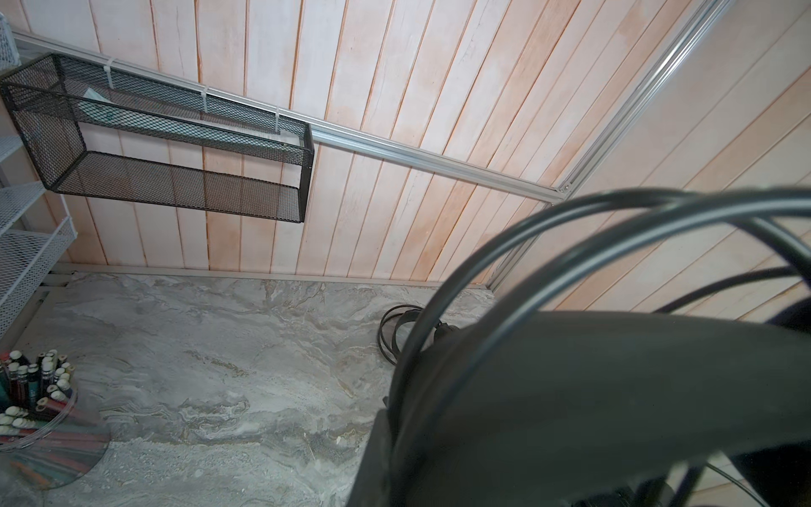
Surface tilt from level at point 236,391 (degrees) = 0
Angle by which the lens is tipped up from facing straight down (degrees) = 55
